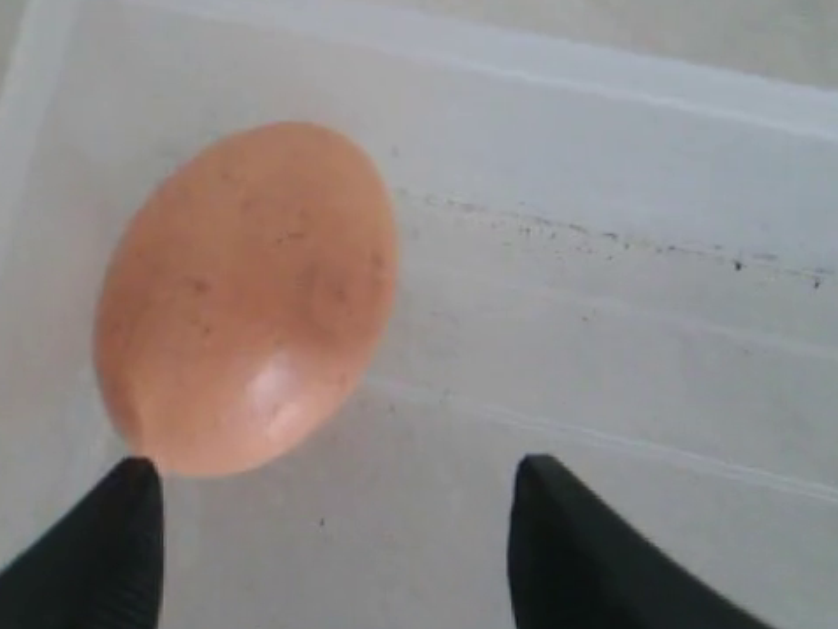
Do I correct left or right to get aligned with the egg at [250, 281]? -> Should be left.
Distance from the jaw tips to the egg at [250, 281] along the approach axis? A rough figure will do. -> The egg at [250, 281]: 1 cm.
